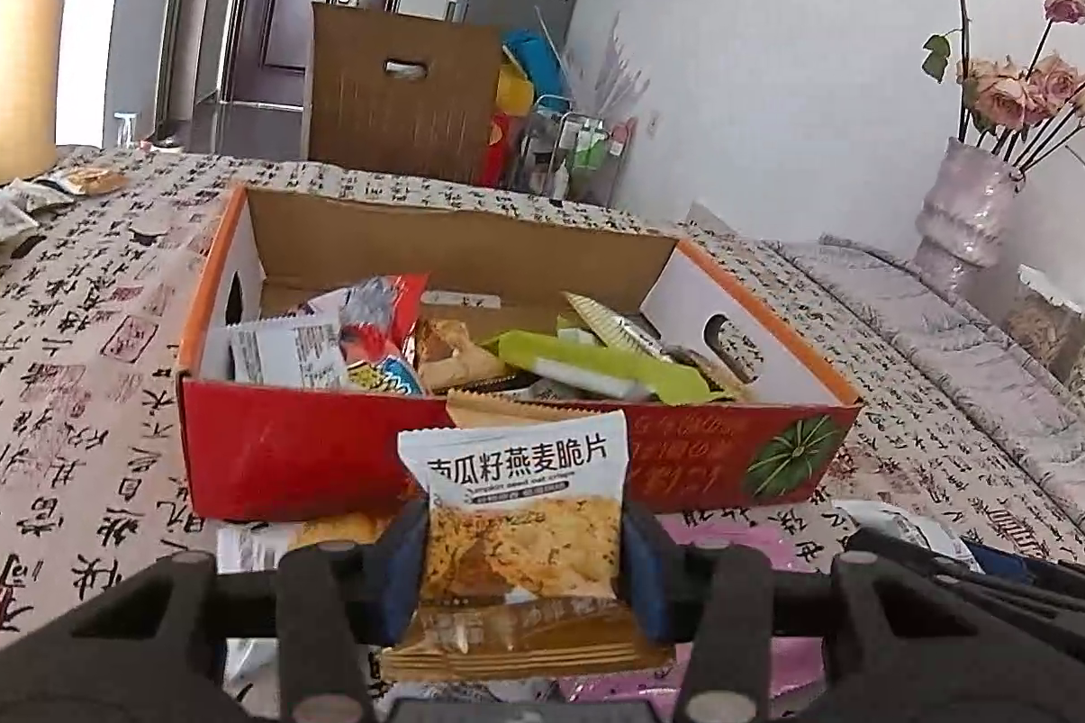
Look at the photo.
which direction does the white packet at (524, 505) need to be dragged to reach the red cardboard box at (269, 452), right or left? left
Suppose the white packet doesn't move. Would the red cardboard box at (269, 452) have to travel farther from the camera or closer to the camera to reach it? closer
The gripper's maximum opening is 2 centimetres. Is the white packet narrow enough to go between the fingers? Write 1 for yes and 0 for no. 0
